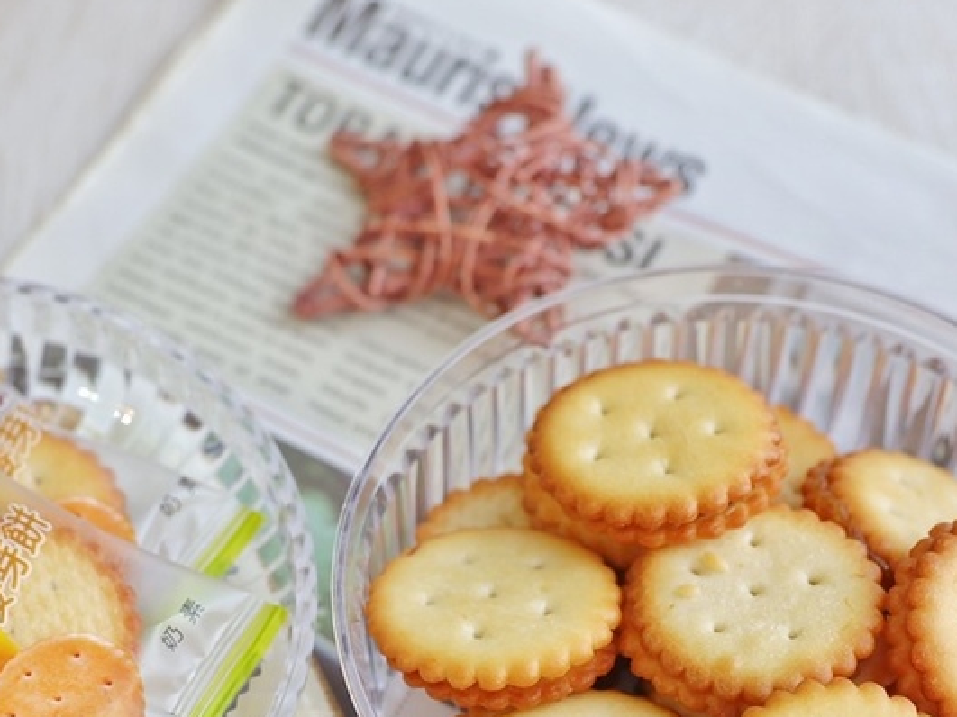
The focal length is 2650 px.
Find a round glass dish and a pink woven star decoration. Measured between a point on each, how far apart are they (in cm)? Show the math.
Round glass dish: at (858, 409), depth: about 50.4 cm
Pink woven star decoration: at (480, 208), depth: about 53.5 cm
Difference across the image: about 8.2 cm
Depth difference = 53.5 - 50.4 = 3.1 cm
Distance = sqrt(difference across the image^2 + depth difference^2) = sqrt(8.2^2 + 3.1^2) = 8.8 cm
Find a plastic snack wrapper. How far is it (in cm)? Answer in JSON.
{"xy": [6, 647], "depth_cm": 44.6}
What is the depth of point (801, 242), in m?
0.540
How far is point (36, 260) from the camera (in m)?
0.539
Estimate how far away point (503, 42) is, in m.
0.573
